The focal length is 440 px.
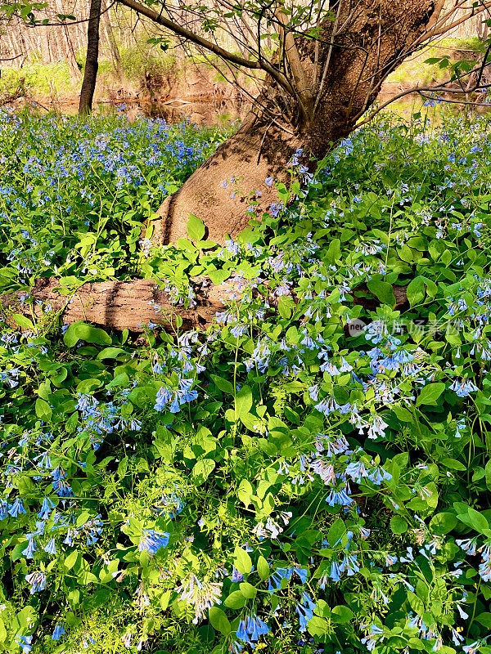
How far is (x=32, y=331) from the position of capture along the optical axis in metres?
2.35

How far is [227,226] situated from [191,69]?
32.8 ft

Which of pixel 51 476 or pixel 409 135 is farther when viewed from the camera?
pixel 409 135

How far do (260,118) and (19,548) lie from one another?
272 cm

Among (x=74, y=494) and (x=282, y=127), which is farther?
(x=282, y=127)

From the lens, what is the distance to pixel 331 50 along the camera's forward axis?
2553 mm

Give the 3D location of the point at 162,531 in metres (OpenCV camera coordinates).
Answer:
(-0.28, 0.70, 1.50)

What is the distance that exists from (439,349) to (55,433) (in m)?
1.84

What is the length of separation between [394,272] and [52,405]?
1.75m

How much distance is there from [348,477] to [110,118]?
5.52 meters

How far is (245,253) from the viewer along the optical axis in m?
2.55

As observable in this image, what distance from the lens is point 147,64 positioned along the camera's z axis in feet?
36.1

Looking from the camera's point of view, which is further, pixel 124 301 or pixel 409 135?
pixel 409 135

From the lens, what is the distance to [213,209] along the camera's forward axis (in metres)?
2.92

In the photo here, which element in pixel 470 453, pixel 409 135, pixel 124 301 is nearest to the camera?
pixel 470 453

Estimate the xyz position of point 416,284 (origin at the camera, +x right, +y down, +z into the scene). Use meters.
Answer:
(0.83, -0.20, 2.11)

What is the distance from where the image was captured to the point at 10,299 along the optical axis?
7.95 feet

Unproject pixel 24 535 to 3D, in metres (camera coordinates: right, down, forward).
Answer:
(-0.90, 0.85, 1.79)

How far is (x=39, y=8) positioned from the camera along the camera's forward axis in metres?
2.01

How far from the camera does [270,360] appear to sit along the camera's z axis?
2023 millimetres

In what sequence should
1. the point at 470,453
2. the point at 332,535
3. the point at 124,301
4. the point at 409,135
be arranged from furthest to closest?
1. the point at 409,135
2. the point at 124,301
3. the point at 470,453
4. the point at 332,535

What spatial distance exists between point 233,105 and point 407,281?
9252 mm

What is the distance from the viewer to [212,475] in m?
1.83
